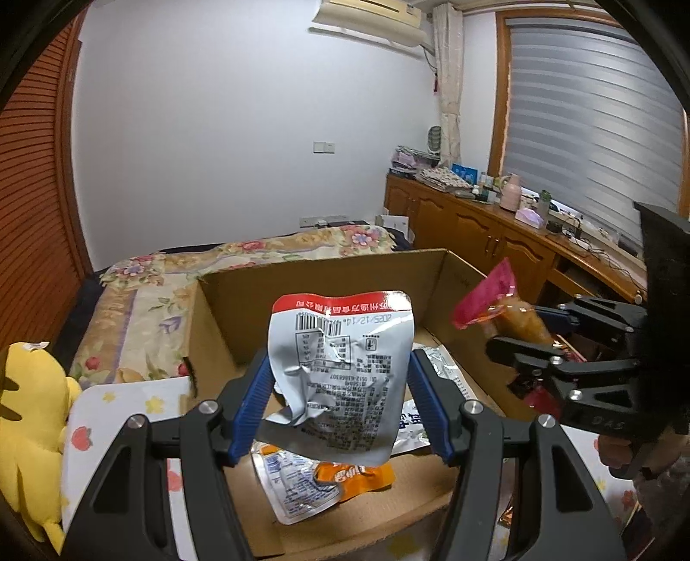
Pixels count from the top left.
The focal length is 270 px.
- How far back from the lens is the surface at column 309, row 86?
[A] 6.04 meters
[B] 3.01 meters
[C] 1.50 meters
[D] 12.13 meters
- [C]
- how far behind the surface at column 455, row 367, depth-wise, is the surface at column 488, row 184?
[A] 2.02 meters
[B] 3.18 meters
[C] 5.01 meters
[D] 1.28 meters
- [D]
- What's the 3D distance the surface at column 309, row 86 to the surface at column 155, row 196?
[A] 0.61 meters
[B] 6.39 meters
[C] 1.34 meters
[D] 2.92 meters
- [C]
- Quick sanity check: the surface at column 155, row 196 more than 0.7 meters out from the camera?
[A] No
[B] Yes
- [B]
- Distance of the surface at column 353, row 142 relative to the surface at column 488, row 184?
[A] 1.08 meters
[B] 2.25 meters
[C] 4.71 meters
[D] 9.85 meters
- [A]
